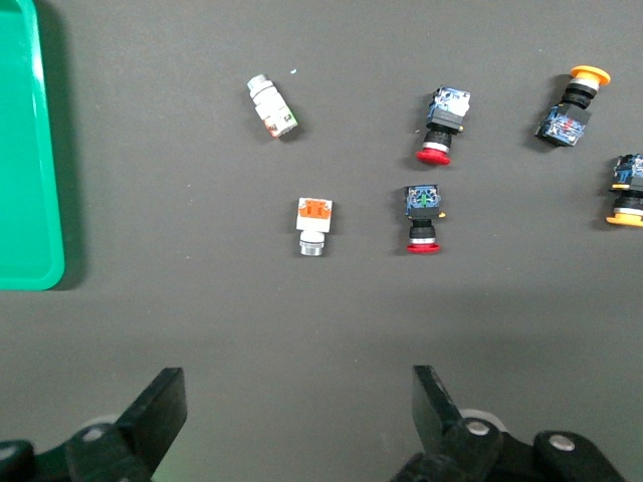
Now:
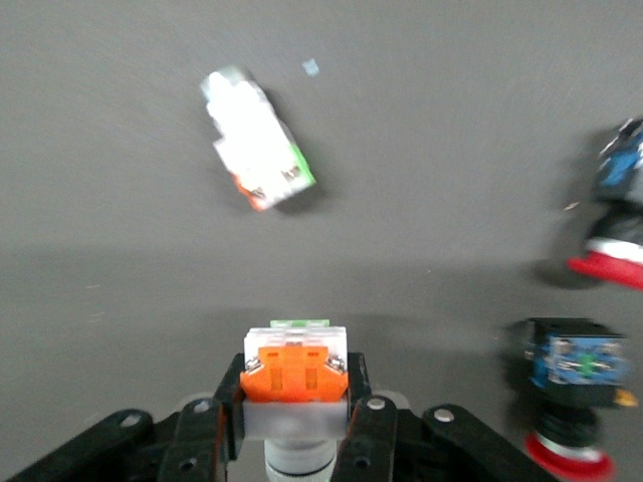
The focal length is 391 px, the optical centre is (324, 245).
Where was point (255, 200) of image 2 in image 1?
[271, 131]
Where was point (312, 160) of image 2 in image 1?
[296, 115]
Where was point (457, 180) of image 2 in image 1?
[364, 121]
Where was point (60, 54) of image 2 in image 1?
[173, 69]
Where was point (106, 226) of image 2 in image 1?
[196, 153]
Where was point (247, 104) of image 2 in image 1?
[267, 89]
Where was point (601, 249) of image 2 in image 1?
[427, 146]
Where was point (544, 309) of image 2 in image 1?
[410, 181]
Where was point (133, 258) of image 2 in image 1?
[210, 168]
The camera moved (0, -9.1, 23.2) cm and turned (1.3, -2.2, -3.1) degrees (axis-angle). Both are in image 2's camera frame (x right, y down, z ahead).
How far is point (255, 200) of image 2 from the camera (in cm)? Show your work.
In image 1: (271, 131)
Lens distortion: small
Corrected for the turn = (271, 131) rotated by (-1.3, 2.2, 3.1) degrees = (292, 139)
Disparity in y = 139 − 200 = -61 px
Pixels from centre = 139 − 245 = -106 px
Depth = (focal length × move down − pixels from centre × move ahead) ÷ disparity = (391 × (-9.1) − (-106) × 23.2) ÷ (-61) = (-3558.1 − (-2459.2)) ÷ (-61) = -1098.9 ÷ (-61) = 18.0 cm
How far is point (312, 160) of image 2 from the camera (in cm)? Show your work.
In image 1: (296, 115)
Lens distortion: small
Corrected for the turn = (296, 115) rotated by (-1.3, 2.2, 3.1) degrees = (318, 124)
Disparity in y = 124 − 160 = -36 px
Pixels from centre = 124 − 245 = -121 px
Depth = (focal length × move down − pixels from centre × move ahead) ÷ disparity = (391 × (-9.1) − (-121) × 23.2) ÷ (-36) = (-3558.1 − (-2807.2)) ÷ (-36) = -750.9 ÷ (-36) = 20.9 cm
